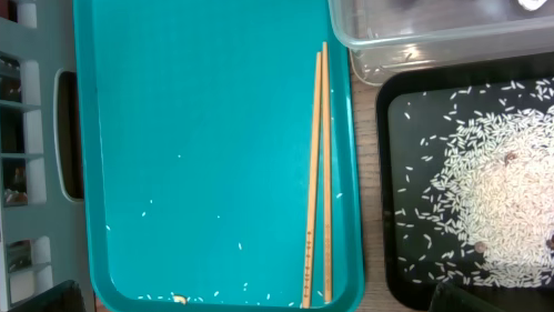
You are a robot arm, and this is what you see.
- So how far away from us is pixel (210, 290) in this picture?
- 36.6 cm
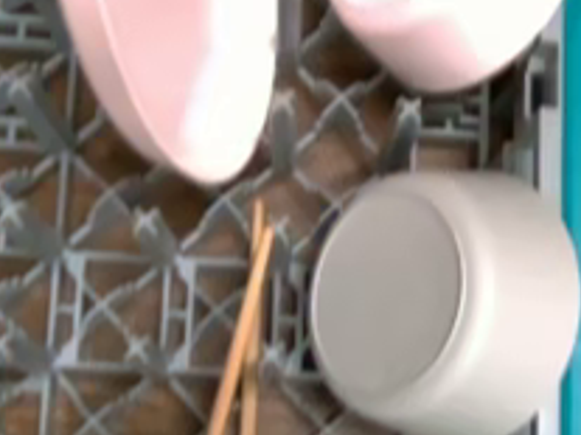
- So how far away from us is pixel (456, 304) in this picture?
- 32.5 cm
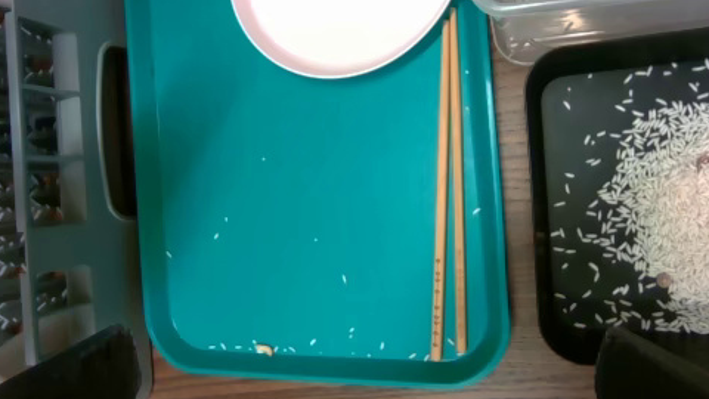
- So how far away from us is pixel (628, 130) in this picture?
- 29.5 cm
